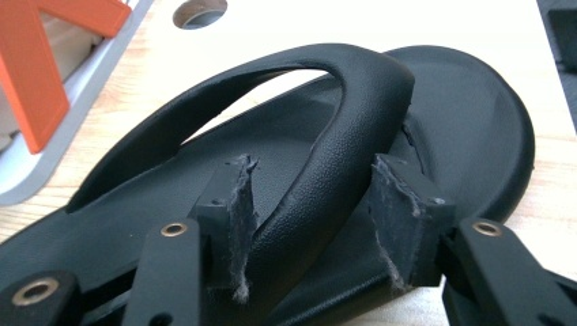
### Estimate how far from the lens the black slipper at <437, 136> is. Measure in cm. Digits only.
15.3

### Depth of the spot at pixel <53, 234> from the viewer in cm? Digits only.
16.2

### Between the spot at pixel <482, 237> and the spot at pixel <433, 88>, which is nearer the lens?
spot at pixel <482, 237>

